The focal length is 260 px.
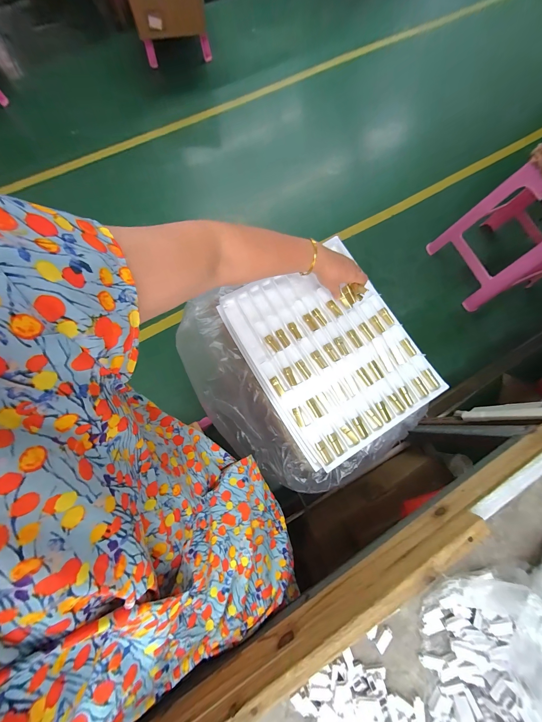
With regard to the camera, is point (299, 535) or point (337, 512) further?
point (299, 535)

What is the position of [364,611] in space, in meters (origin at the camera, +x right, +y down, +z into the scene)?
(0.105, 0.282, 0.291)

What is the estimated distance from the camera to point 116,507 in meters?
0.181

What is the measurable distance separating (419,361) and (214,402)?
1.479ft

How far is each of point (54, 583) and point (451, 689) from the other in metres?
0.424

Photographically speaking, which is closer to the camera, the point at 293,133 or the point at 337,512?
the point at 337,512

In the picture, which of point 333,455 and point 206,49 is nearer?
point 333,455

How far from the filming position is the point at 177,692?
13.38 inches

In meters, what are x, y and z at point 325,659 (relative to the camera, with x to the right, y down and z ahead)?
(0.059, 0.320, 0.278)

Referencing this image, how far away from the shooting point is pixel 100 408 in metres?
0.178

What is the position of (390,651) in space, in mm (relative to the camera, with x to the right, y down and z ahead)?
(137, 331, 295)

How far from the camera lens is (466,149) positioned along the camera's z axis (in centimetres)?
172.1

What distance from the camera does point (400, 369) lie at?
0.533 meters

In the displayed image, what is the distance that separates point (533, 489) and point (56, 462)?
0.525 meters

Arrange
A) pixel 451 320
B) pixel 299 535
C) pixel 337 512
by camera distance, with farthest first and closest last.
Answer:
pixel 451 320 > pixel 299 535 > pixel 337 512

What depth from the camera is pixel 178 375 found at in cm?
89.9

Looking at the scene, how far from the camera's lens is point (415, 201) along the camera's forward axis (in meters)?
1.234

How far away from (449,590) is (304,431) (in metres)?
0.276

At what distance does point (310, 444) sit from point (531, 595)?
12.12 inches

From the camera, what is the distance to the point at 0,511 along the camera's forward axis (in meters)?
0.124

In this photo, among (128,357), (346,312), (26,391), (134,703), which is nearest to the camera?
(26,391)

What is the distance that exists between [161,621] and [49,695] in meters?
0.080

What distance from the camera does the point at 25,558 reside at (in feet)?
0.431
